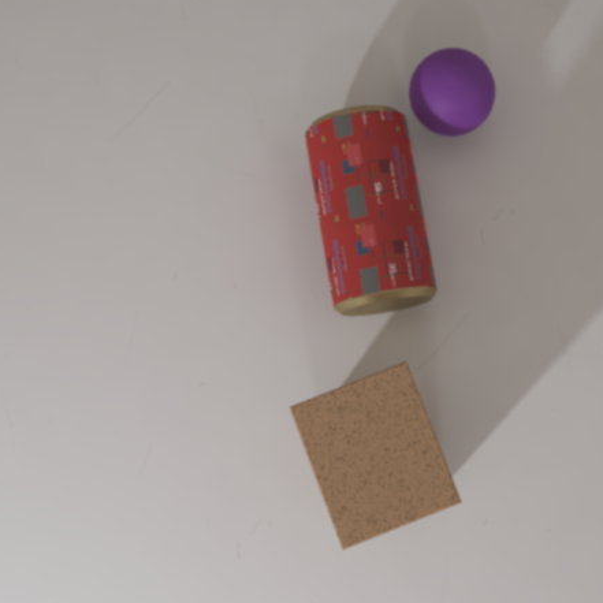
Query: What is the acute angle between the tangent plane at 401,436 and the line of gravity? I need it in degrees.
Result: 90
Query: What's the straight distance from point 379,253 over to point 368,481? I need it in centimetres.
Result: 17.0
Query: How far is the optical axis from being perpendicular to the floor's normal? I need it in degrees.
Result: 80
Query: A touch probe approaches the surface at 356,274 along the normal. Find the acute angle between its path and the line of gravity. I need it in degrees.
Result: 27
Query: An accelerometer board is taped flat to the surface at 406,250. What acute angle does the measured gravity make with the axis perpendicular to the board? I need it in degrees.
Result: 33
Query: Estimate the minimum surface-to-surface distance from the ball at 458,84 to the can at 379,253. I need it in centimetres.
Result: 0.8
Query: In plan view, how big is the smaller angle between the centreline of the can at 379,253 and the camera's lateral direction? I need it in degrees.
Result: 81
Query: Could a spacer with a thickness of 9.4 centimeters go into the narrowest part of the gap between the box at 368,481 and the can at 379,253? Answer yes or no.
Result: no
